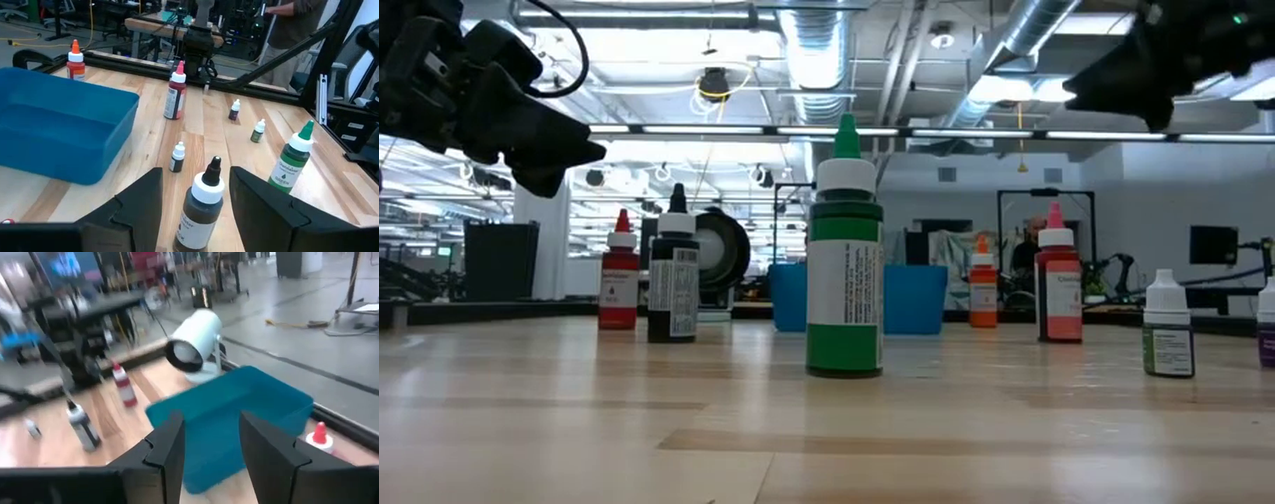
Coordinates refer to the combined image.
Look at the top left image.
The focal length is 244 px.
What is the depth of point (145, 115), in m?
0.52
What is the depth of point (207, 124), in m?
0.53
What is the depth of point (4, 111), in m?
0.42
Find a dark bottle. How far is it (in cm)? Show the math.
Location: (202, 213)
Endpoints: (184, 203), (220, 212)
Size in pixels = sqrt((220 - 184)^2 + (212 - 203)^2) = 37 px
Physical size ≈ 3.4 cm
Depth = focal length * physical size / size in pixels = 244 * 3.4 / 37 = 22.4 cm
